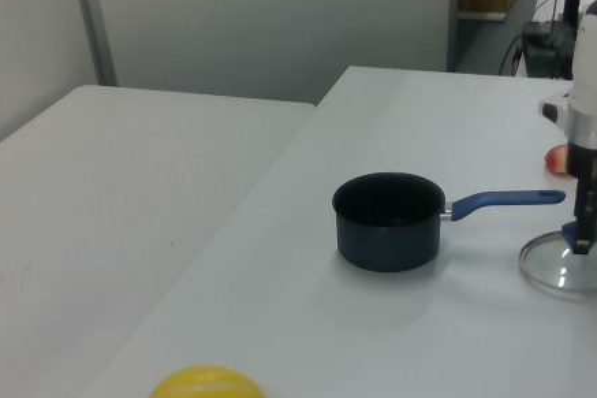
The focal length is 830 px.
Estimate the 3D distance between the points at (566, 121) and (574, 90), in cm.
4.8
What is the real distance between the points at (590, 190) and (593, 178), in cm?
2.0
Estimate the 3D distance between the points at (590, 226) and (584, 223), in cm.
1.0
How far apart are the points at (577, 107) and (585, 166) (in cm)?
8.5
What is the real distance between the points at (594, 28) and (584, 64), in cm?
4.7
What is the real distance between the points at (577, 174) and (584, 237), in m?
0.089
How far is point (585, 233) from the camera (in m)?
1.137
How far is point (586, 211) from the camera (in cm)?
110.1
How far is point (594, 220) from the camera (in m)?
1.108
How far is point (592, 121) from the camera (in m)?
1.041
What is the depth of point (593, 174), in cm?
109.5
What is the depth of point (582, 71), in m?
1.013
